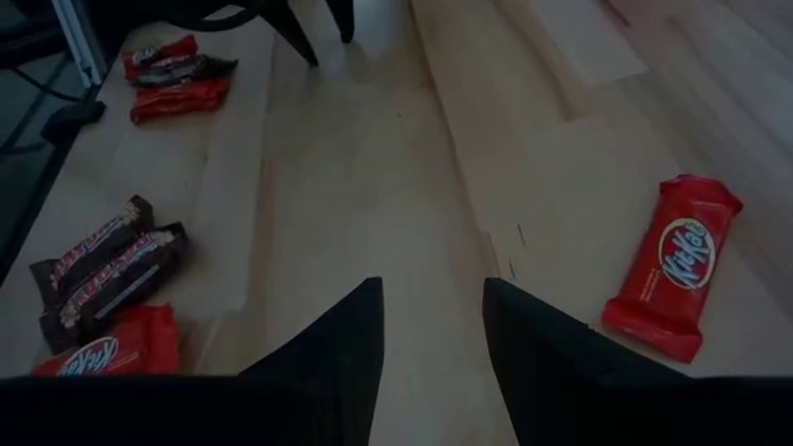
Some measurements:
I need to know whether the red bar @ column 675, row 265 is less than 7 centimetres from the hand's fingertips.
Nope
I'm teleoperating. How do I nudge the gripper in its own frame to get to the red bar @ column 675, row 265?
Right 11.1 centimetres, down 2.3 centimetres and forward 6.5 centimetres
